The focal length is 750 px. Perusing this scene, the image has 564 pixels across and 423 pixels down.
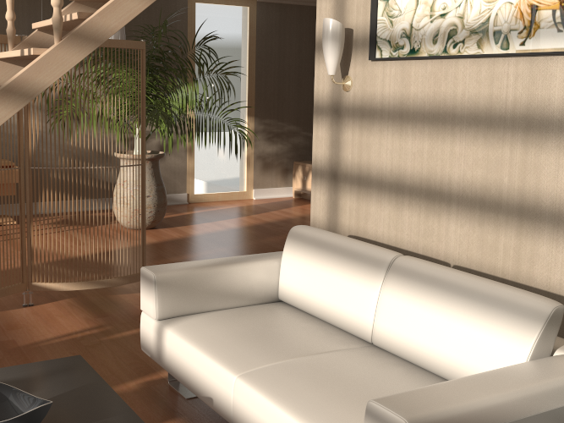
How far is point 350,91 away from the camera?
3.75 meters

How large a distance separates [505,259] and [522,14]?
0.94 meters

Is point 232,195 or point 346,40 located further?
point 232,195

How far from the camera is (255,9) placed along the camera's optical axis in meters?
8.84

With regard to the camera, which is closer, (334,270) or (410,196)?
(334,270)

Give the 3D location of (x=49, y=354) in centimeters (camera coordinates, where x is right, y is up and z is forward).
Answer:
(-119, -73, 382)

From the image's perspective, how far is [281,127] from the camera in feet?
30.4

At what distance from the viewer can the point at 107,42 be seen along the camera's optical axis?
4.47m

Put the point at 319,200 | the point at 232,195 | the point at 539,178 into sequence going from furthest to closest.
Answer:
1. the point at 232,195
2. the point at 319,200
3. the point at 539,178

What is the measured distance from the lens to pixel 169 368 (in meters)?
3.09

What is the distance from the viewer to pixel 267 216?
798cm

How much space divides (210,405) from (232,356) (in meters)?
0.20

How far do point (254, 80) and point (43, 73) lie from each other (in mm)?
5852

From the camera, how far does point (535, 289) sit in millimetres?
2876

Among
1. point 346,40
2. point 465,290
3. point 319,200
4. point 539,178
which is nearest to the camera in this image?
point 465,290

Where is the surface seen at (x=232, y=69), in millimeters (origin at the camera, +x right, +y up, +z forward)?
(-581, 1676, 8815)

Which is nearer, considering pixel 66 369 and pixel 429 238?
pixel 66 369

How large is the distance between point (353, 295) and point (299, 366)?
0.48 metres

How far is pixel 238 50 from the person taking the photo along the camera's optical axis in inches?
347

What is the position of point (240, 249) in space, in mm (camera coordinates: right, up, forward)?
(-352, -325, 6349)

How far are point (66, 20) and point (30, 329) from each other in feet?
5.73

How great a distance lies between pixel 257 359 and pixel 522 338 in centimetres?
92

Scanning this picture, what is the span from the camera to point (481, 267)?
3.10 m
